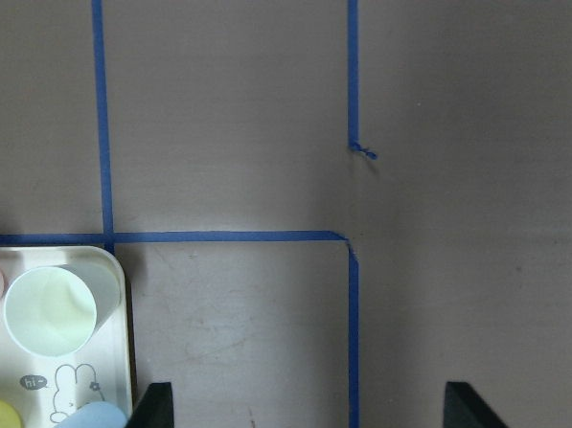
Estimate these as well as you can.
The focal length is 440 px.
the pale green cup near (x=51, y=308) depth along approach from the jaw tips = 27.4 cm.
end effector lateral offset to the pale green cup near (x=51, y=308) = Left: 24.0 cm.
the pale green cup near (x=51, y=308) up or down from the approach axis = Down.
